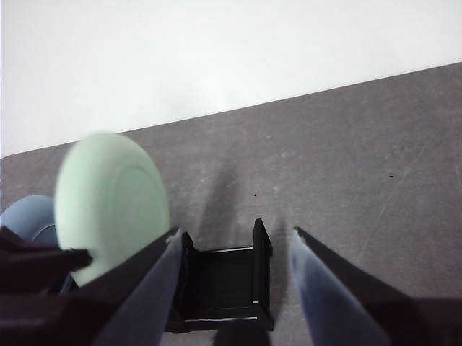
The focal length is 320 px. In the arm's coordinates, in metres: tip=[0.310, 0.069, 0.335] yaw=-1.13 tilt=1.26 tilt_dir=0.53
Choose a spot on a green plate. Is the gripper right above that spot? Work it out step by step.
Green plate: at (112, 198)
Spot straight below the gripper: below the image
Gap right in the image ~ -0.147 m
Gap up in the image ~ 0.142 m
Image right, in the arm's axes = (cos(yaw), sin(yaw)) = (cos(-1.13), sin(-1.13)) = (0.427, -0.904)
Image up, in the arm's axes = (-sin(yaw), cos(yaw)) = (0.904, 0.427)
Move = gap right * image right + gap up * image up = -0.147 * (0.427, -0.904) + 0.142 * (0.904, 0.427) = (0.066, 0.194) m
Target = tip + move = (0.310, 0.069) + (0.066, 0.194) = (0.376, 0.263) m
Length of the move = sqrt(0.066**2 + 0.194**2) = 0.205 m
Lined up (within 0.02 m)? 0.205 >= 0.02, so no
